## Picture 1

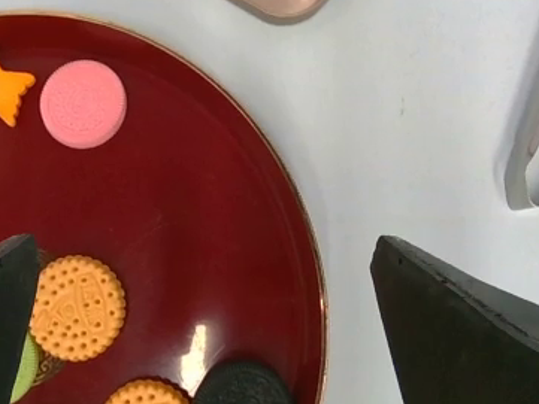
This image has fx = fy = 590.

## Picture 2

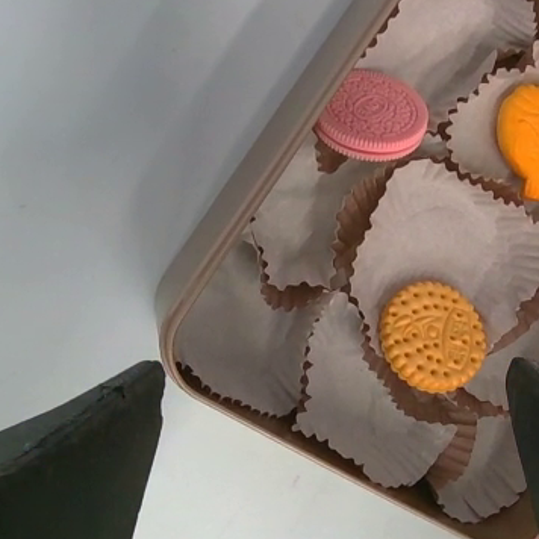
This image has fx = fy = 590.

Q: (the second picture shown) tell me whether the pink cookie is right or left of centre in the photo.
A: right
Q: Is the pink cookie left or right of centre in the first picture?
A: left
